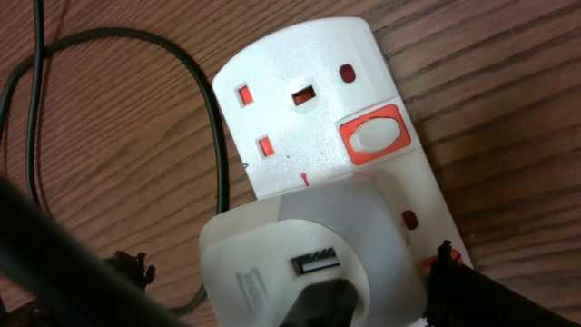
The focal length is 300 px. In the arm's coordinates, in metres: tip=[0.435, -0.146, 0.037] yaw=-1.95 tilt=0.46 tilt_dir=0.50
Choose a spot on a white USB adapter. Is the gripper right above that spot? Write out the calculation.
White USB adapter: at (309, 254)
Where the gripper would land: (287, 270)
Error right in the picture ≈ 0.011 m
Error up in the picture ≈ 0.013 m
Picture right, in the arm's axes = (cos(yaw), sin(yaw)) = (cos(-1.95), sin(-1.95)) = (-0.370, -0.929)
Picture up, in the arm's axes = (-sin(yaw), cos(yaw)) = (0.929, -0.370)
Move = error right × picture right + error up × picture up = 0.011 × (-0.370, -0.929) + 0.013 × (0.929, -0.370) = (0.008, -0.015) m
New position = tip + move = (0.435, -0.146) + (0.008, -0.015) = (0.443, -0.161) m
Distance to move = √(0.008² + (-0.015)²) = 0.017 m
Lined up (within 0.02 m)? 0.017 < 0.02, so yes
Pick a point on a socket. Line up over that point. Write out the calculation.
Socket: at (300, 108)
Where the gripper would land: (287, 270)
Error right in the picture ≈ -0.004 m
Error up in the picture ≈ 0.052 m
Picture right, in the arm's axes = (cos(yaw), sin(yaw)) = (cos(-1.95), sin(-1.95)) = (-0.370, -0.929)
Picture up, in the arm's axes = (-sin(yaw), cos(yaw)) = (0.929, -0.370)
Move = error right × picture right + error up × picture up = -0.004 × (-0.370, -0.929) + 0.052 × (0.929, -0.370) = (0.050, -0.016) m
New position = tip + move = (0.435, -0.146) + (0.050, -0.016) = (0.485, -0.162) m
Distance to move = √(0.050² + (-0.016)²) = 0.052 m
Lined up to begin with (within 0.02 m)? 0.052 ≥ 0.02, so no
